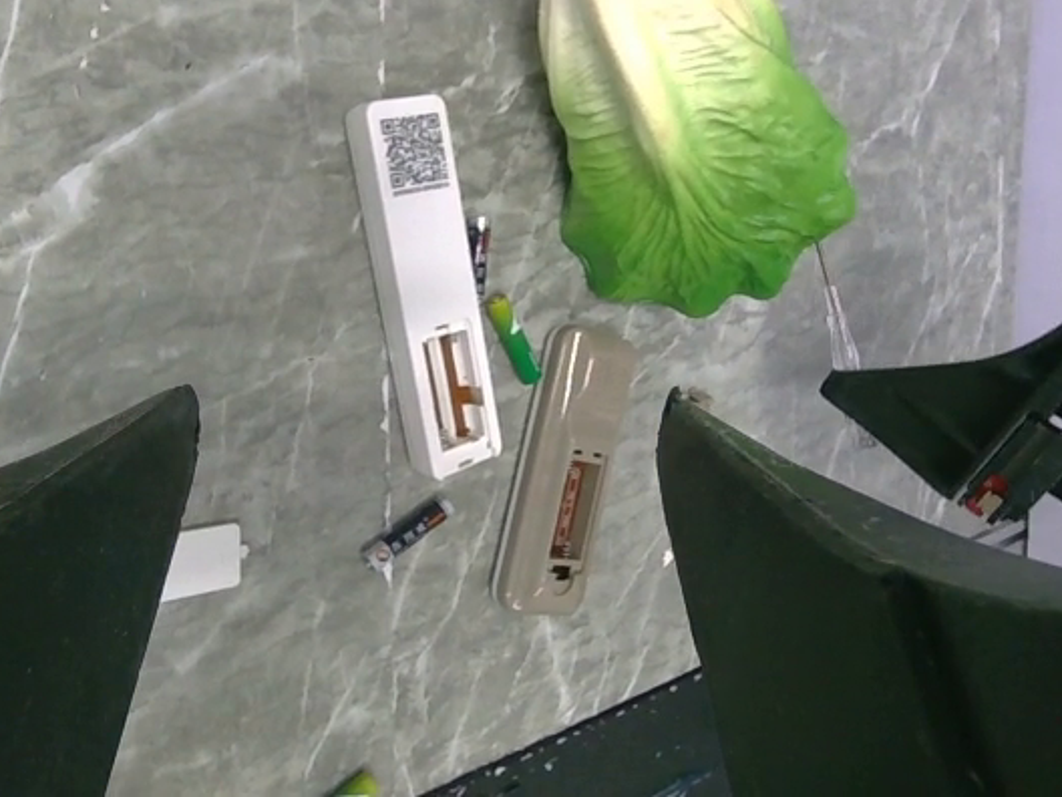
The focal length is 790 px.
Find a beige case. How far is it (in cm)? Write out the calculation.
Location: (584, 393)
Edges: (531, 612), (598, 326)
Size in pixels = sqrt((598 - 531)^2 + (612 - 326)^2) = 294 px
Actual size: about 13.2 cm
Distance from the camera = focal length * actual size / size in pixels = 790 * 13.2 / 294 = 35.5 cm
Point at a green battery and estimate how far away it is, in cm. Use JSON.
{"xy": [497, 304], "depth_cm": 33.9}
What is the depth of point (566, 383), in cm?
35.2
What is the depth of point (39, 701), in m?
0.094
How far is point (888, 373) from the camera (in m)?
0.381
